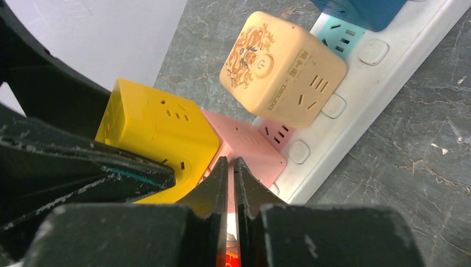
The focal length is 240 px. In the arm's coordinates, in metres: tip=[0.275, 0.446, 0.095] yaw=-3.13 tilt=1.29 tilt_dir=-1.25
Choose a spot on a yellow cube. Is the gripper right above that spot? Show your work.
Yellow cube: at (154, 125)
Where the gripper would land: (263, 166)
Gap right in the image ≈ -0.010 m
Gap up in the image ≈ 0.015 m
Image right, in the arm's axes = (cos(yaw), sin(yaw)) = (cos(-3.13), sin(-3.13)) = (-1.000, -0.012)
Image up, in the arm's axes = (-sin(yaw), cos(yaw)) = (0.012, -1.000)
Move = gap right · image right + gap up · image up = -0.010 · (-1.000, -0.012) + 0.015 · (0.012, -1.000) = (0.010, -0.015) m
New position = tip + move = (0.275, 0.446) + (0.010, -0.015) = (0.285, 0.431) m
Length of the move = √(0.010² + (-0.015)²) = 0.018 m
Lined up (within 0.02 m)? 0.018 < 0.02, so yes
